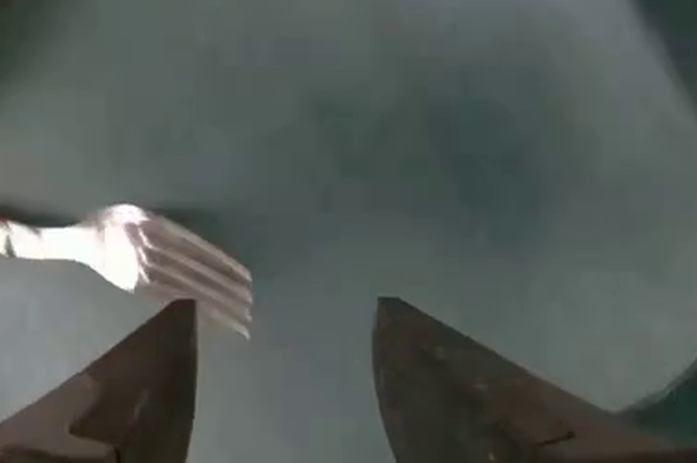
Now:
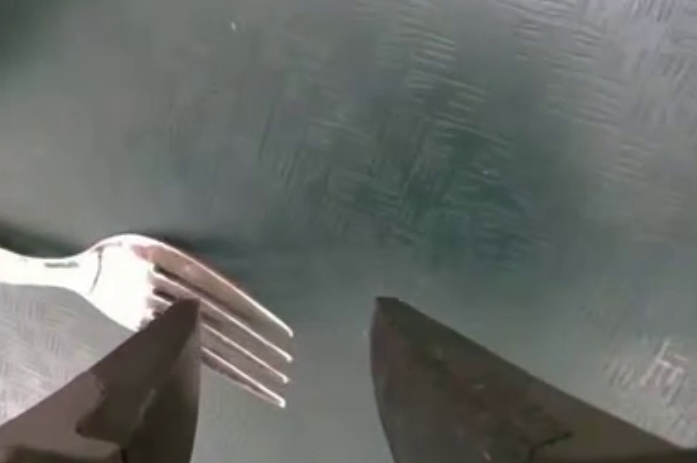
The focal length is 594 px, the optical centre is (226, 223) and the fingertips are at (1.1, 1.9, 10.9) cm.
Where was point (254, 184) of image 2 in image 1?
[247, 159]
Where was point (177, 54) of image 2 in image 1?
[176, 45]
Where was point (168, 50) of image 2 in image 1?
[167, 42]
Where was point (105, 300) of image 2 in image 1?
[109, 269]
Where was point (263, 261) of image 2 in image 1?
[247, 224]
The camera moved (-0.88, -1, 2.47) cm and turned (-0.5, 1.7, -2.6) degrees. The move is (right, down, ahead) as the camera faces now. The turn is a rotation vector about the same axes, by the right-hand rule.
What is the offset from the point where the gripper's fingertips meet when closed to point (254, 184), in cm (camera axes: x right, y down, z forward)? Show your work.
Match in image 1: (247, 159)
Lens distortion: small
Without the rotation = (247, 159) rotated by (0.5, -1.7, 2.6) degrees = (232, 154)
Shift in y = 154 - 184 = -30 px
Pixels from centre = 154 - 223 = -69 px
Depth = (focal length * move down - pixels from centre * move ahead) / shift = (594 * (-1) - (-69) * 2.47) / (-30) = (-594 - (-170.43)) / (-30) = -423.57 / (-30) = 14.1 cm
Right of the camera = (x - centre x) * depth / focal length = (254 - 226) * 14.1 / 594 = 0.7 cm
Down from the camera = (y - centre y) * depth / focal length = (184 - 223) * 14.1 / 594 = -0.9 cm
From the fingertips = (right, down, depth) - fingertips = (0.7, -0.9, 14.1) - (1.1, 1.9, 10.9) = (-0.4, -2.8, 3.2) cm
Is that point where the fingertips would close? no
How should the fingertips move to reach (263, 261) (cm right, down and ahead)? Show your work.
Match in image 1: (247, 224)
Lens distortion: small
Without the rotation = (247, 224) rotated by (0.5, -1.7, 2.6) degrees = (229, 219)
Shift in y = 219 - 261 = -42 px
Pixels from centre = 219 - 223 = -4 px
Depth = (focal length * move down - pixels from centre * move ahead) / shift = (594 * (-1) - (-4) * 2.47) / (-42) = (-594 - (-9.88)) / (-42) = -584.12 / (-42) = 13.9 cm
Right of the camera = (x - centre x) * depth / focal length = (263 - 226) * 13.9 / 594 = 0.9 cm
Down from the camera = (y - centre y) * depth / focal length = (261 - 223) * 13.9 / 594 = 0.9 cm
From the fingertips = (right, down, depth) - fingertips = (0.9, 0.9, 13.9) - (1.1, 1.9, 10.9) = (-0.2, -1.0, 3.0) cm
Is that point where the fingertips would close? no
